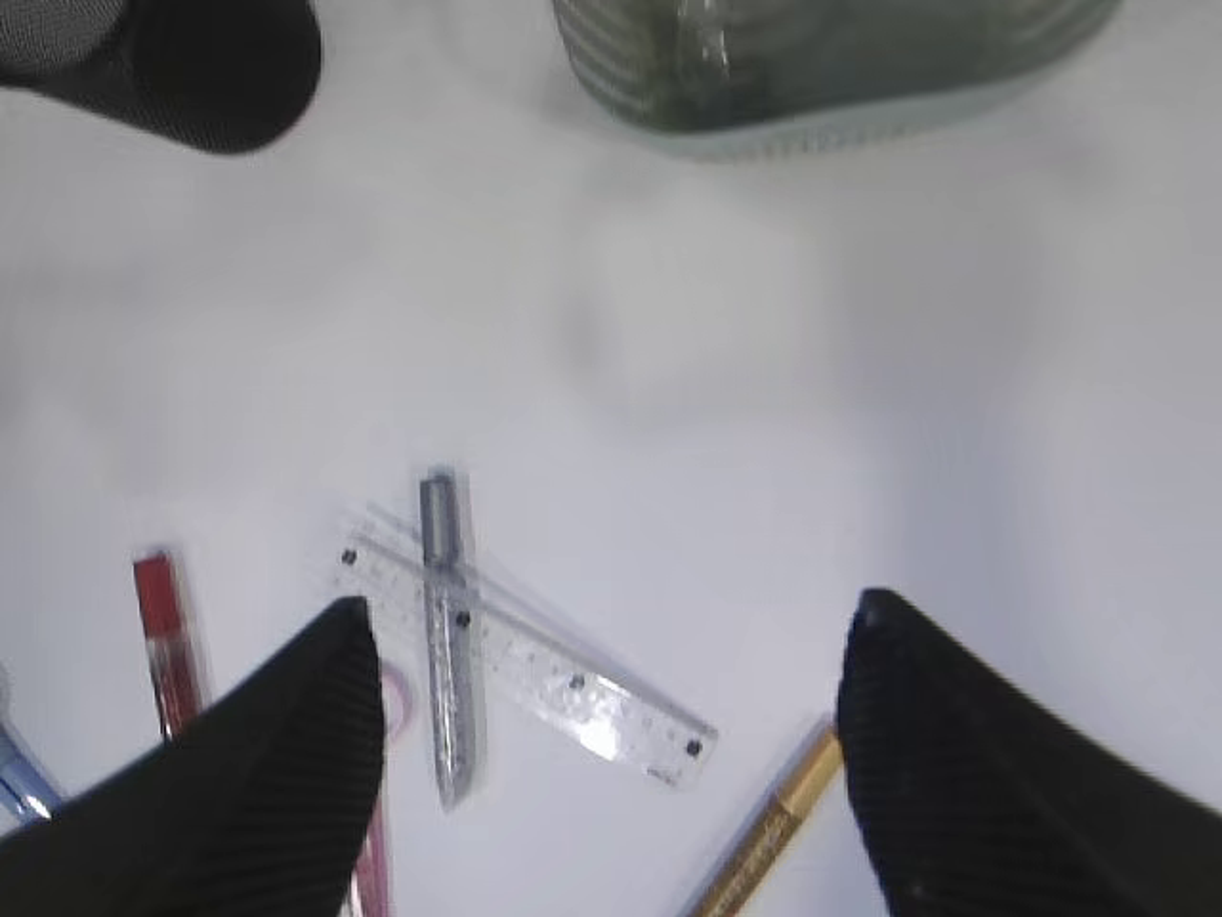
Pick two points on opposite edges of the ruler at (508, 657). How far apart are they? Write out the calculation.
Physical span ≈ 16.2 cm
Edges: (340, 546), (694, 780)
Span in pixels = √((694 - 340)² + (780 - 546)²) = 424 px
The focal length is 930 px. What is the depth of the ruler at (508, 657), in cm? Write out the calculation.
Distance from the camera = focal length × physical span / span in pixels = 930 × 16.2 / 424 = 35.5 cm
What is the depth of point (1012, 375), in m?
0.324
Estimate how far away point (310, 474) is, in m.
0.381
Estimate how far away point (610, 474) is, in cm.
35.6
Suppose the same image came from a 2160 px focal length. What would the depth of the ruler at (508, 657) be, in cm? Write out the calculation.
Distance from the camera = focal length × physical span / span in pixels = 2160 × 16.2 / 424 = 82.5 cm
